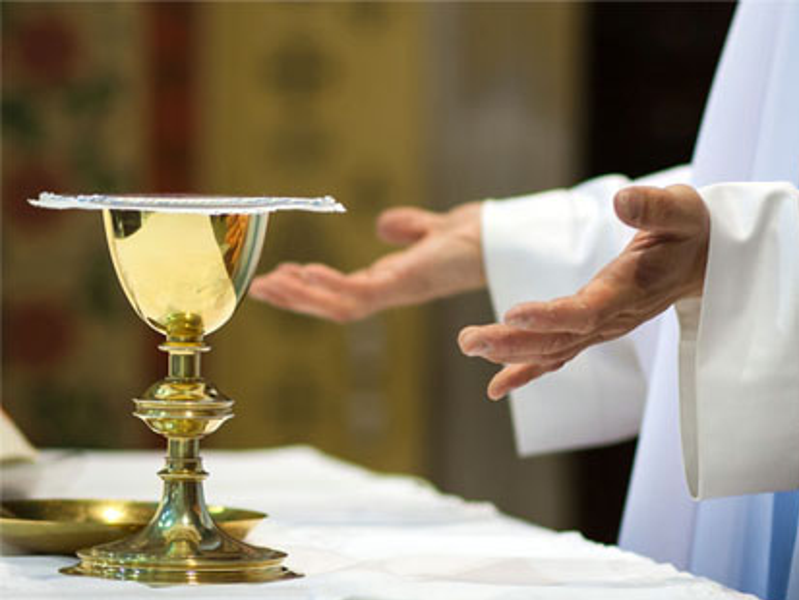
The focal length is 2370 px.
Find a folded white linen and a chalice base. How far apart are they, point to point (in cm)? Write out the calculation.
Folded white linen: pixel (523, 591), depth ≈ 133.9 cm
Chalice base: pixel (182, 560), depth ≈ 139.6 cm
Gap in the image plane ≈ 20.0 cm
Depth gap = 139.6 - 133.9 = 5.7 cm
Total distance = √(gap in the image plane² + depth gap²) = √(20.0² + 5.7²) = 20.8 cm
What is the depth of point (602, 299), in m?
1.425
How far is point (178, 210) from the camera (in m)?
1.400
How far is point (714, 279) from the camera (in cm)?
147.0
